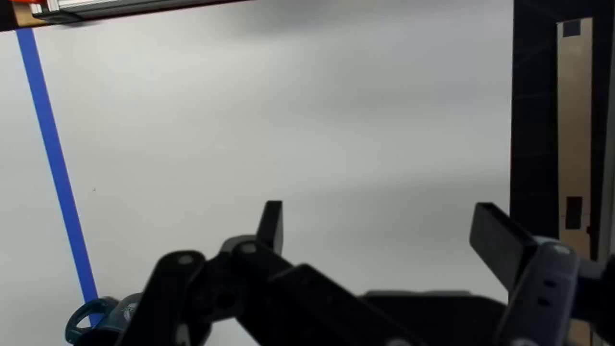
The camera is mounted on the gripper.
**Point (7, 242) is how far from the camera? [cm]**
54.1

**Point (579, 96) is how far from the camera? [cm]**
93.8

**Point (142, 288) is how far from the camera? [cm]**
54.3

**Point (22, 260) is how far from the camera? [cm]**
54.6

